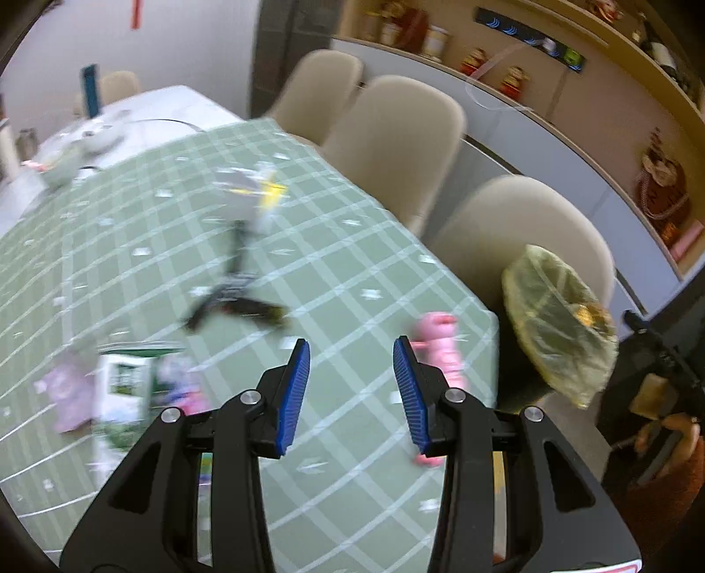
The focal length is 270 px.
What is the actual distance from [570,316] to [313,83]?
1.22 meters

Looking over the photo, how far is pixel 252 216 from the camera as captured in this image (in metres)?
0.28

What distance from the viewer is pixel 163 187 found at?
31.4cm

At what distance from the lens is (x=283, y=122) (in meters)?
1.12

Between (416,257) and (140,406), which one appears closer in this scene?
(140,406)

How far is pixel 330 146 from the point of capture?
896 mm

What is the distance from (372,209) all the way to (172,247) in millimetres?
266

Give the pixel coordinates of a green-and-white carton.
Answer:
(123, 387)

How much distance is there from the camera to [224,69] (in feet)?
4.19

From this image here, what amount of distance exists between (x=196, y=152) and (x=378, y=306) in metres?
0.41

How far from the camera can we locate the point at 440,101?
0.65 metres

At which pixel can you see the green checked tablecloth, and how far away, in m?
(176, 228), 0.277 m

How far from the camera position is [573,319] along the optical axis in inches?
9.63

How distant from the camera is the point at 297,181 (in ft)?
1.23

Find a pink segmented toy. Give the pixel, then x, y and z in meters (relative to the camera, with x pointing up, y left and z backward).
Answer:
[441, 353], at (-0.065, -0.083, -0.232)

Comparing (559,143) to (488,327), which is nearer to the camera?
(488,327)

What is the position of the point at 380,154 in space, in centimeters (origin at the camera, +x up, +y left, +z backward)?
(41.5, -9.8, -81.8)

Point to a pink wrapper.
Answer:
[65,396]

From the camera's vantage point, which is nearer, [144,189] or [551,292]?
[551,292]

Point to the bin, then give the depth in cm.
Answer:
[555, 325], 26.3 cm

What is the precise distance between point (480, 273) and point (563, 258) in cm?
17.6

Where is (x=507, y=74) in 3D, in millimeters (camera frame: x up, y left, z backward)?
(814, -618, -688)
